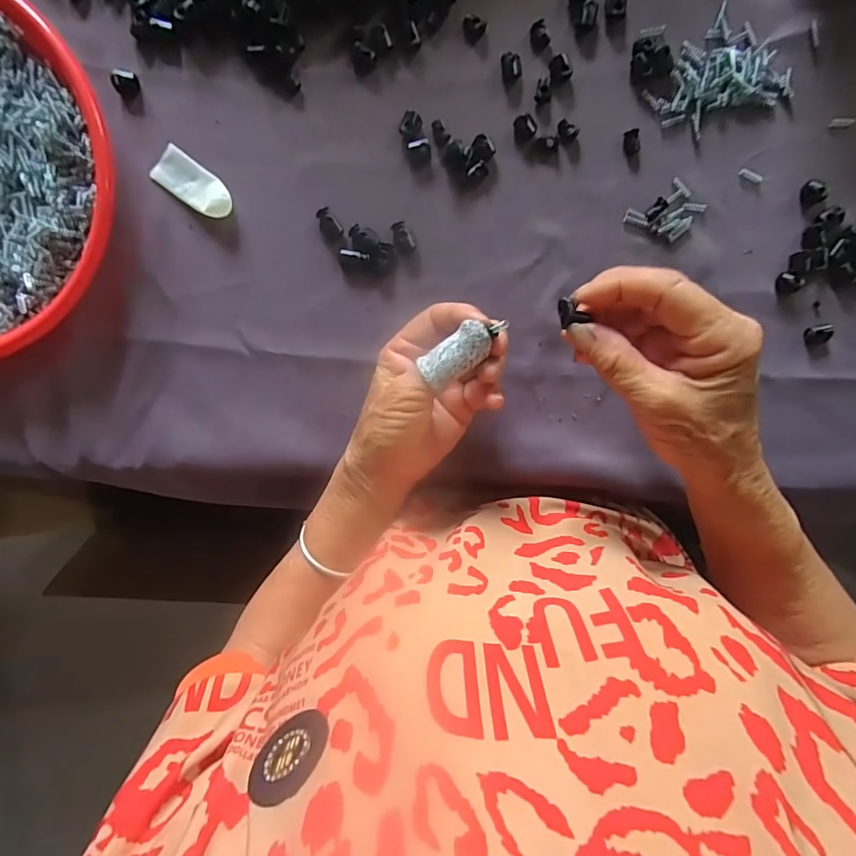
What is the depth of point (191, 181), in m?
0.308
